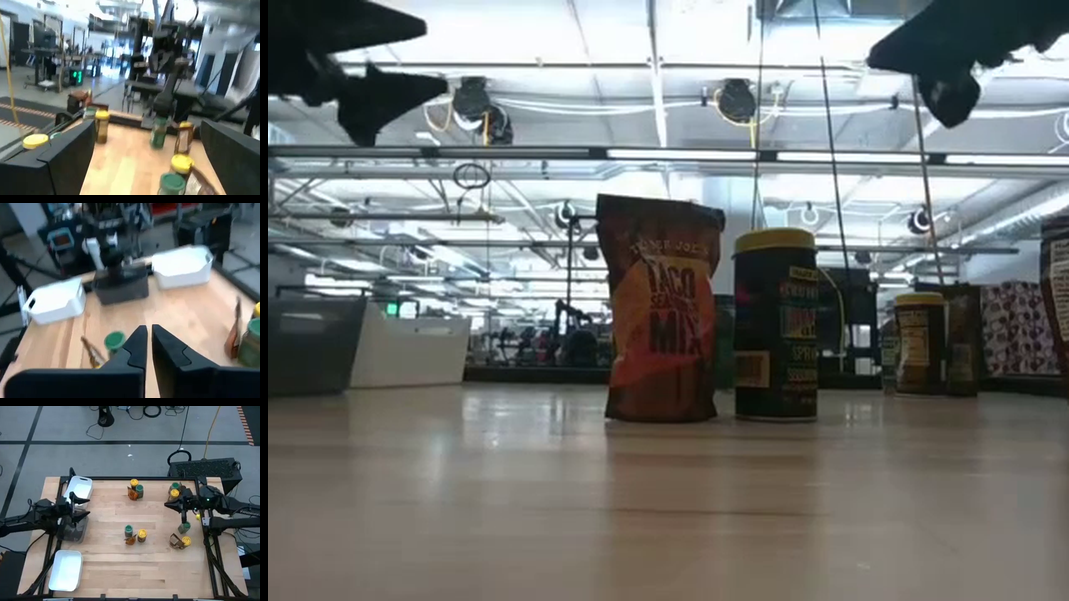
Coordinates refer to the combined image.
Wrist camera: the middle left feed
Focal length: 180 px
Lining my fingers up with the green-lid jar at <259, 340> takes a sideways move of 20.0 cm right.
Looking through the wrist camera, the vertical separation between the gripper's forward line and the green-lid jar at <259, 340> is 10.7 cm down.
